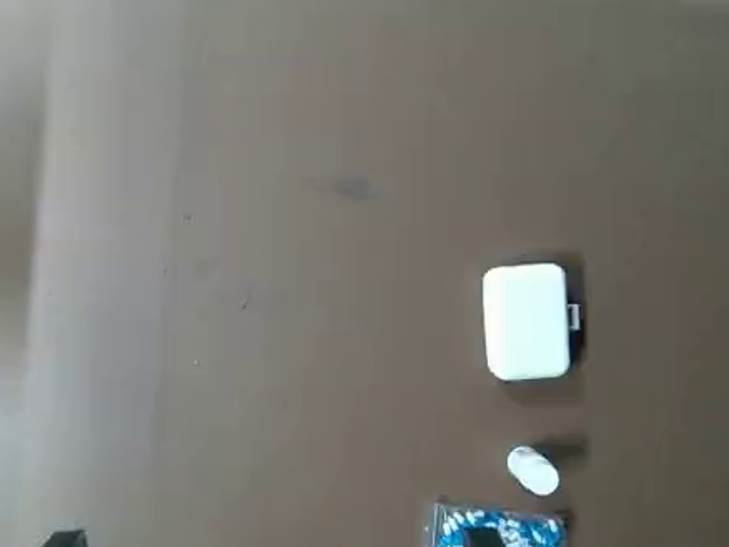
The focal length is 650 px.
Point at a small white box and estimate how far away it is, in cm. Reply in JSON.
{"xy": [526, 310], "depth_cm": 60.8}
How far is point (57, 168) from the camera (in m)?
0.62
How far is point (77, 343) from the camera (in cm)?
63.2
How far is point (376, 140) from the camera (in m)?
0.63
